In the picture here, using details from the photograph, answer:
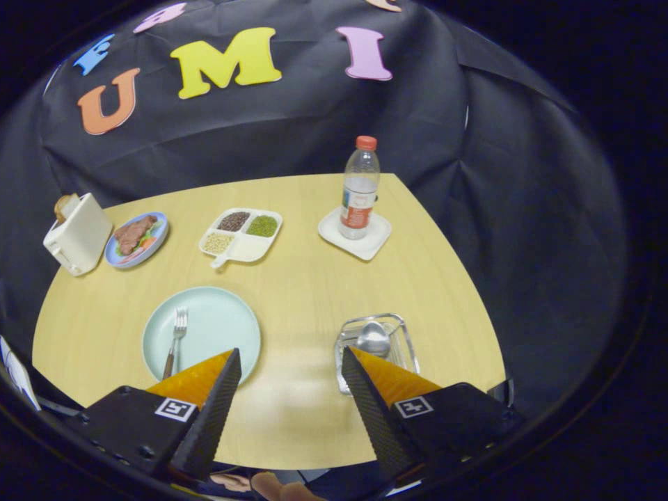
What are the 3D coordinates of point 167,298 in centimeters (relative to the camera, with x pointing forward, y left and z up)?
(31.6, 29.9, -10.0)

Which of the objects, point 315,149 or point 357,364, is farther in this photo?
point 315,149

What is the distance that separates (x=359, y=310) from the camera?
0.35 metres

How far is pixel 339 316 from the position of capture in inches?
13.21

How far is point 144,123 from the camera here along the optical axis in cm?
44.1

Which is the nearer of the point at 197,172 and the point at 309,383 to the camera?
the point at 309,383

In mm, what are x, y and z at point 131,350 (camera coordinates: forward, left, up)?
(220, 334, -198)

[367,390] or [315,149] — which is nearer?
[367,390]

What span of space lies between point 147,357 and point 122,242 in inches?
13.80

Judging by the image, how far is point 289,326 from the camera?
31.4 cm

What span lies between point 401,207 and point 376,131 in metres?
0.41

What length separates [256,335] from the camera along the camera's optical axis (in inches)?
10.93

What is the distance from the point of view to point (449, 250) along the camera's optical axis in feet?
1.54

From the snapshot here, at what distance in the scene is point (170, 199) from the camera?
575 mm

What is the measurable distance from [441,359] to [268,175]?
82.2 centimetres

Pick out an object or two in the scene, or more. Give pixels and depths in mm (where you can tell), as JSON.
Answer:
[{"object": "fork", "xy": [180, 325], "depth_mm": 278}, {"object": "plate", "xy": [220, 323], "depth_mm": 295}, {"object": "holder", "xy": [377, 348]}]

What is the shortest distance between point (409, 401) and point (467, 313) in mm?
364

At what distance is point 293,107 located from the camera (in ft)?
1.99
